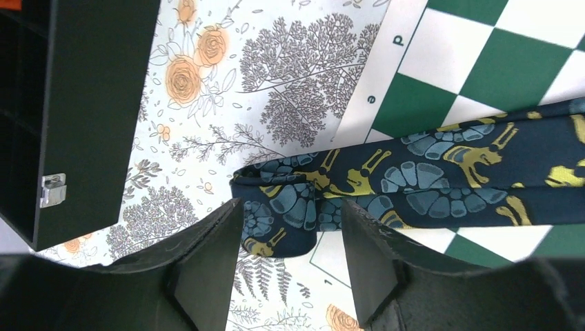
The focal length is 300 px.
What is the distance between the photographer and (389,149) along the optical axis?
175mm

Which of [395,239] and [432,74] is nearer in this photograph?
[395,239]

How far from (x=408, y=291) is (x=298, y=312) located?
20.4 centimetres

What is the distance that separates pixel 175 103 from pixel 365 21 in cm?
17.0

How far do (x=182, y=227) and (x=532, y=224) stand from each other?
26.7cm

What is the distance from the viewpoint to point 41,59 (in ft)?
0.824

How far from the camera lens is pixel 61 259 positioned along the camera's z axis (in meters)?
0.393

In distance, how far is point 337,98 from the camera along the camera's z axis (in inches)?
7.79

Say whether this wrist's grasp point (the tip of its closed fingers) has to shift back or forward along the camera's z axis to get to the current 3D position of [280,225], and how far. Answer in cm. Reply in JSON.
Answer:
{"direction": "forward", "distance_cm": 2.5}

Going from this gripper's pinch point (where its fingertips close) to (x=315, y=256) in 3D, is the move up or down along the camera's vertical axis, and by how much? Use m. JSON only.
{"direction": "down", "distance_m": 0.048}

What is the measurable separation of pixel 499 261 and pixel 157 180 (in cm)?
28.1

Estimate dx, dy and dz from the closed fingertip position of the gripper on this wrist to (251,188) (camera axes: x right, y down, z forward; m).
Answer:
(-0.024, -0.007, 0.032)

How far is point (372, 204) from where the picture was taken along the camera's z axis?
19.2 centimetres

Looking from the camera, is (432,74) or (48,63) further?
(48,63)

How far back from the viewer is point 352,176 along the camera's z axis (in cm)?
19.0

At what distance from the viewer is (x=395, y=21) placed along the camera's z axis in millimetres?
174

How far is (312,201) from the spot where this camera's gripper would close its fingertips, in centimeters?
3.5

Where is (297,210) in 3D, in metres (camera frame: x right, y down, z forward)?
(0.002, 0.025, 0.174)

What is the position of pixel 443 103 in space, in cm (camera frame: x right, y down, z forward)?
(8.7, -3.8, 17.1)

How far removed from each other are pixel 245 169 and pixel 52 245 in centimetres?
20.2

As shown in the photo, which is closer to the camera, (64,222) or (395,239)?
(395,239)

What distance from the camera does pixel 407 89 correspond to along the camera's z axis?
0.178m

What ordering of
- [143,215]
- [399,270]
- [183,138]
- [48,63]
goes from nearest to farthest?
[399,270]
[48,63]
[183,138]
[143,215]

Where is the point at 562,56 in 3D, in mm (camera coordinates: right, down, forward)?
(133, -55, 145)

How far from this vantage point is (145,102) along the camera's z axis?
0.903 ft

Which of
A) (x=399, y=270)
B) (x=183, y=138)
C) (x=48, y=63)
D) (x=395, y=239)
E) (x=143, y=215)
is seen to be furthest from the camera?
(x=143, y=215)

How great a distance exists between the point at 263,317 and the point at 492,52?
25.6 cm
